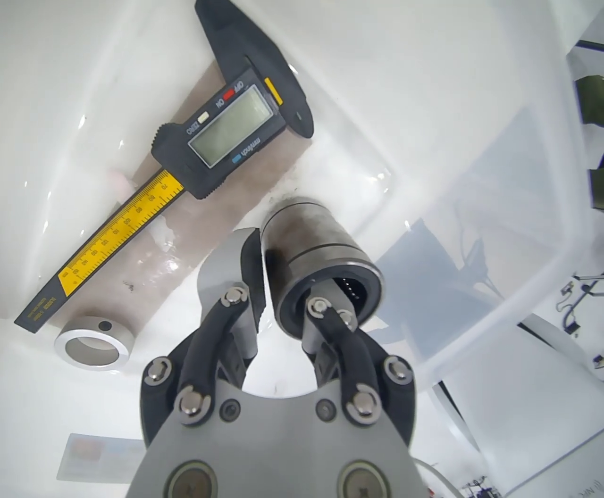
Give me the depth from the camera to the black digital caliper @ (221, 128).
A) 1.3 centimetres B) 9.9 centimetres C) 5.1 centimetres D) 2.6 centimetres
B
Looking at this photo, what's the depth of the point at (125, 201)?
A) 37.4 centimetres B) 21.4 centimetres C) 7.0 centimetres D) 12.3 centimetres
D
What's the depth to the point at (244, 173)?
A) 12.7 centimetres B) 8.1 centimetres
A
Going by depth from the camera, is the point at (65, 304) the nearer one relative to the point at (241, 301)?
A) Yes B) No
B
